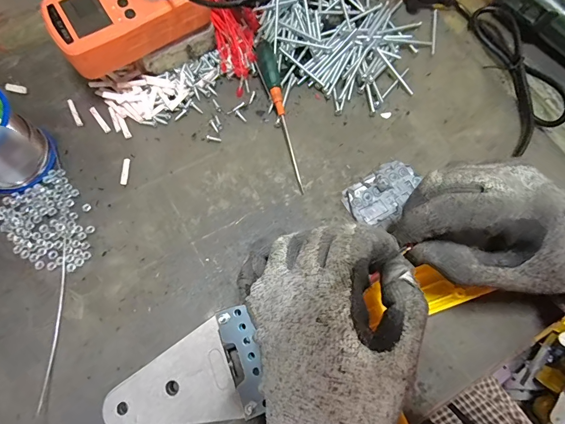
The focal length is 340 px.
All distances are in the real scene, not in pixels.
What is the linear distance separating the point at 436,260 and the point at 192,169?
0.208 m

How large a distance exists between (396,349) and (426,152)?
0.210m

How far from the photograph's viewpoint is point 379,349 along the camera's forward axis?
0.538ft

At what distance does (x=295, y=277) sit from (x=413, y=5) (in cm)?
34.6

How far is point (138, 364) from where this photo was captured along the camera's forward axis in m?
0.254

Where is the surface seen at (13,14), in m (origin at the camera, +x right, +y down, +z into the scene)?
(-0.282, -0.206, 0.353)

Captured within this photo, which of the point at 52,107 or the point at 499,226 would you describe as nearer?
the point at 499,226

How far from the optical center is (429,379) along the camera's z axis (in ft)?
0.844

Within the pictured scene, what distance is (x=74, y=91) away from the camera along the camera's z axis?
32.1 centimetres

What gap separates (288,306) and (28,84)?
1.099ft

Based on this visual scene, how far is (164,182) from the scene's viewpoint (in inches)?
11.73

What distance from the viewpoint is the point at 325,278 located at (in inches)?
6.53

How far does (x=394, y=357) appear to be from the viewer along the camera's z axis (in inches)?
6.50

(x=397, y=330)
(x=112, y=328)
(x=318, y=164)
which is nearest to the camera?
(x=397, y=330)

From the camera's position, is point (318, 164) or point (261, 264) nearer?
point (261, 264)

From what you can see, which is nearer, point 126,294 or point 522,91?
point 126,294

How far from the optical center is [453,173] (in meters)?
0.205

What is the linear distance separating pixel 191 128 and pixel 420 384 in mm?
283

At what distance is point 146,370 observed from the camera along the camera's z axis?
235mm

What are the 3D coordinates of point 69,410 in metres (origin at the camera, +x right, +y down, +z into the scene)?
(-0.151, 0.140, 0.240)

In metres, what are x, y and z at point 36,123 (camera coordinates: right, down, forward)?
(-0.226, -0.081, 0.310)

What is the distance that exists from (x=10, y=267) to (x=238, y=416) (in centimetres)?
21.2

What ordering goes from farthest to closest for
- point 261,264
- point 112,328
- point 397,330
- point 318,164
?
1. point 318,164
2. point 112,328
3. point 261,264
4. point 397,330
